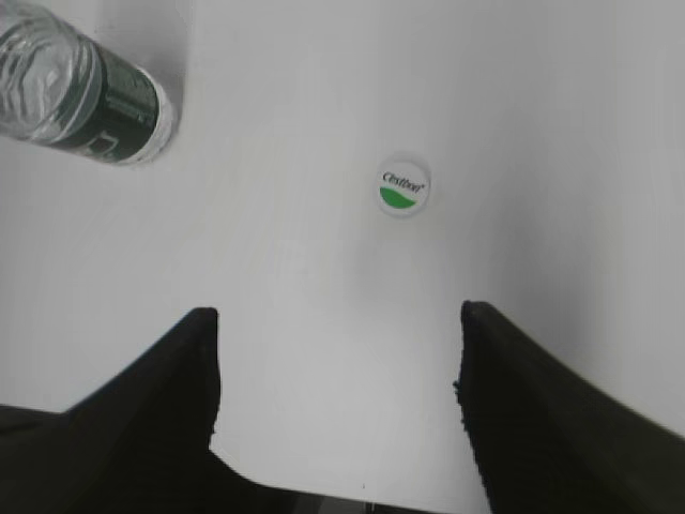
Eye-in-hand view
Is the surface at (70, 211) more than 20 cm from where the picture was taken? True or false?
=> True.
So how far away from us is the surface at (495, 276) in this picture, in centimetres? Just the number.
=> 29.1
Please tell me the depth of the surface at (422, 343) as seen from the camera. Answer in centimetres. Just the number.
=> 29.6
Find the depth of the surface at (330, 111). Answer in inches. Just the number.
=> 11.9
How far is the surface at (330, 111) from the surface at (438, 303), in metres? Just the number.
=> 0.125
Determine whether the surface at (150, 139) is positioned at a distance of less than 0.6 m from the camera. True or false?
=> True.
